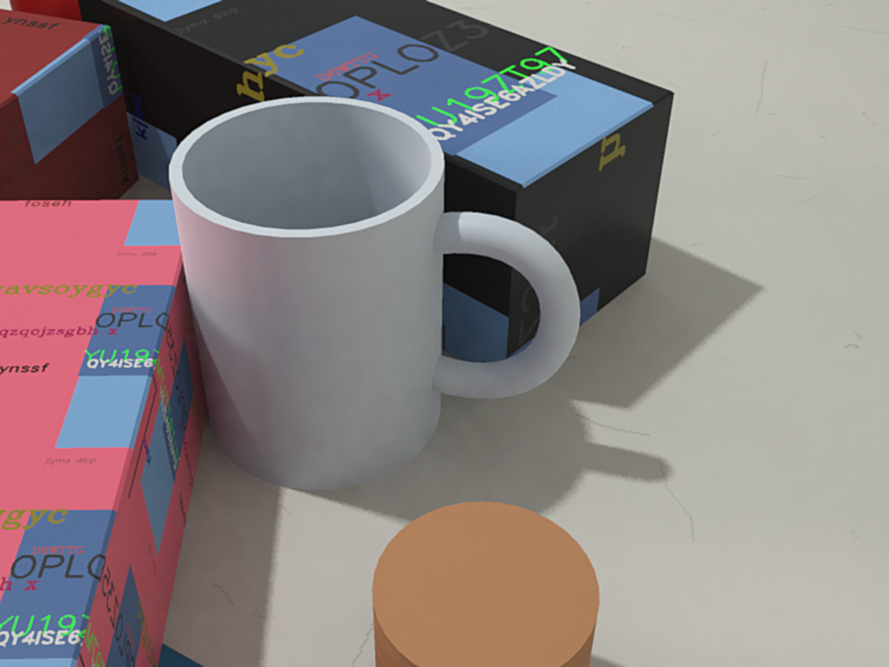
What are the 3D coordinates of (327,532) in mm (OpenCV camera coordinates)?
(-30, 51, 283)

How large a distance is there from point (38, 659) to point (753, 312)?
24.6 centimetres

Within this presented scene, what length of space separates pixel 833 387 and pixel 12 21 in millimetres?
294

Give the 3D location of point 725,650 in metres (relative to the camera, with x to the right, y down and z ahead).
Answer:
(0.065, 0.074, 0.257)

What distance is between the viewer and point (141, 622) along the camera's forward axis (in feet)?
0.78

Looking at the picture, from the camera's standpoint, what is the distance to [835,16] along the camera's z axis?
0.54 m

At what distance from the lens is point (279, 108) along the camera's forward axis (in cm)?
29.1

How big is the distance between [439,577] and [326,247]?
7.7cm

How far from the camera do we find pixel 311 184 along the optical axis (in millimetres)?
308

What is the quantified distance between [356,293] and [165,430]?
0.06 metres

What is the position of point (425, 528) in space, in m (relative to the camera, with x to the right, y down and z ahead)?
(-0.004, 0.041, 0.230)

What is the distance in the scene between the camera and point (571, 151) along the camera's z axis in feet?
0.98

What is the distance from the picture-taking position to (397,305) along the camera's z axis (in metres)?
0.27

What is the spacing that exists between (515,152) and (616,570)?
11.3cm

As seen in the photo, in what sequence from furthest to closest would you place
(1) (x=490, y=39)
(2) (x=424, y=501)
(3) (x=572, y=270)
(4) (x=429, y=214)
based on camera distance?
(1) (x=490, y=39)
(3) (x=572, y=270)
(2) (x=424, y=501)
(4) (x=429, y=214)

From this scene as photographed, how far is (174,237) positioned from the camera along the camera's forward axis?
289mm

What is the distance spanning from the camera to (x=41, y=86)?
0.34 m

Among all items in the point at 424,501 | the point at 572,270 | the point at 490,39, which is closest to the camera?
the point at 424,501

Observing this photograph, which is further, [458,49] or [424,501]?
[458,49]

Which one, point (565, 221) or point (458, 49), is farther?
point (458, 49)

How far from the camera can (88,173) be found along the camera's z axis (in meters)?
0.38

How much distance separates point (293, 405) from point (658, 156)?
141mm

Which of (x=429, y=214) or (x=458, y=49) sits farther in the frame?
(x=458, y=49)
